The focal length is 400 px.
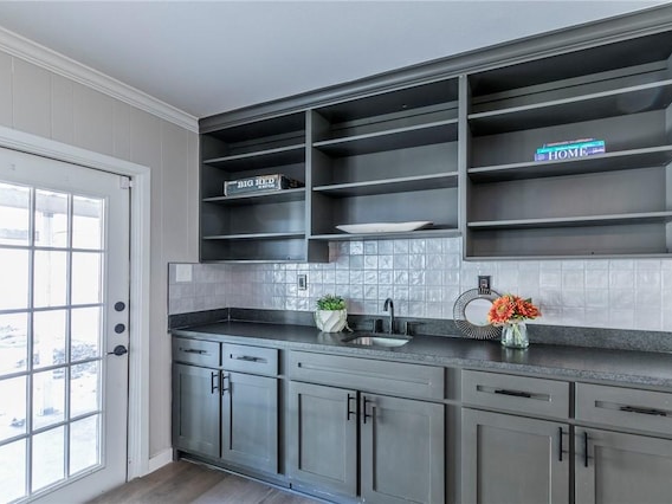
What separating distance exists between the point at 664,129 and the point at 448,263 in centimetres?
126

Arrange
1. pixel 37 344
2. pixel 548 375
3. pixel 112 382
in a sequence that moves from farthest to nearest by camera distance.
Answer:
pixel 112 382, pixel 37 344, pixel 548 375

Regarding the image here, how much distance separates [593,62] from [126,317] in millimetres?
2992

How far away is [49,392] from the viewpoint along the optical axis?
214 centimetres

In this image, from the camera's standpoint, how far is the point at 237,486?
246 cm

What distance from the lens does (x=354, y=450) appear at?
2138mm

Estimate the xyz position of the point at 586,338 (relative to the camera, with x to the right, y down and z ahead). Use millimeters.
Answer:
(1349, 469, 2156)

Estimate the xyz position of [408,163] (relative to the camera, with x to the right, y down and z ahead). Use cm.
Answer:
(47, -57, 262)

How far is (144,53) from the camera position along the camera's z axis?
2.07m

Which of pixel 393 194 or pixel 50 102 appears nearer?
pixel 50 102

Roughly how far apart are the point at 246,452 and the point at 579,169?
2487mm

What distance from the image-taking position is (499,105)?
7.65ft

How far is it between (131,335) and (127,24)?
1.77m

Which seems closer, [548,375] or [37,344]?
[548,375]

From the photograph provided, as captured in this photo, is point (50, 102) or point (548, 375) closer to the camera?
point (548, 375)

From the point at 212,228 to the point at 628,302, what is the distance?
274 cm

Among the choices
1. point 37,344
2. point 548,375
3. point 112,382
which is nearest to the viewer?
point 548,375

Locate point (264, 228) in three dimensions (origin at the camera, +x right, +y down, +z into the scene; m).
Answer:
(-0.56, -0.18, 3.14)

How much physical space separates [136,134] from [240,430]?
6.51 ft

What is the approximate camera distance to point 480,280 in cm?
241

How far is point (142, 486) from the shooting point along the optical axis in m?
2.46

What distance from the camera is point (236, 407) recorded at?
2.51m

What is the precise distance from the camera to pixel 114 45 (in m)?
2.00
